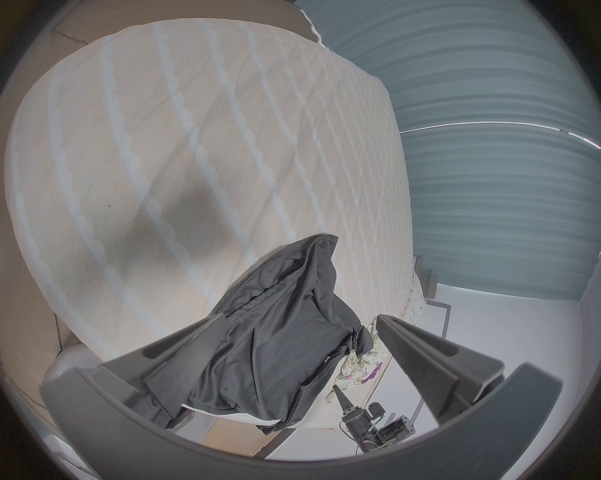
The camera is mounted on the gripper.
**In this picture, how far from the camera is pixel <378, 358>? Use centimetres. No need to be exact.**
50 centimetres

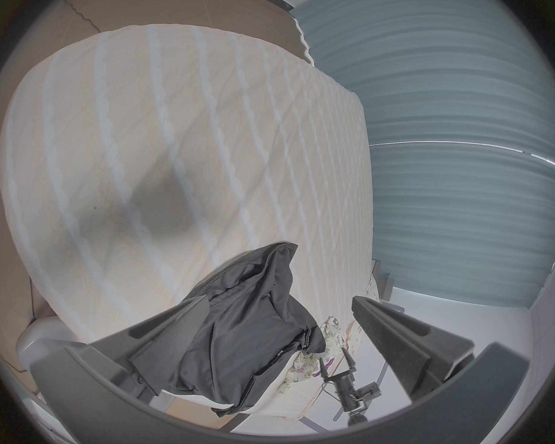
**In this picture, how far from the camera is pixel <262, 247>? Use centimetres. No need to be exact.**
30 centimetres

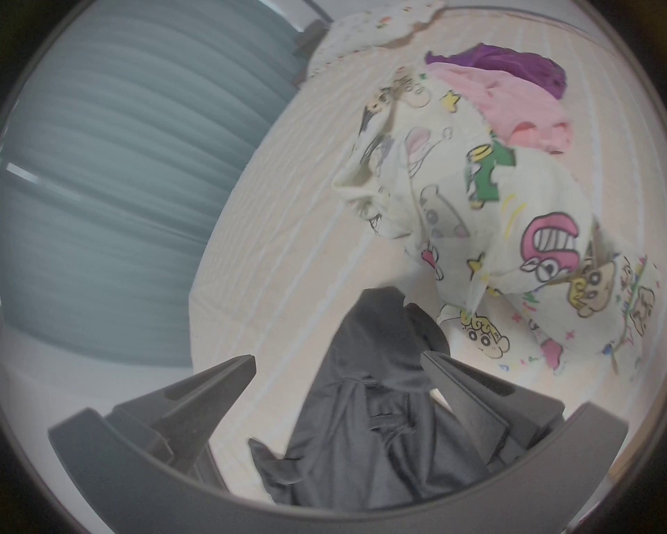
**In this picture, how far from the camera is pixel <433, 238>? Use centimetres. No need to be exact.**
12 centimetres

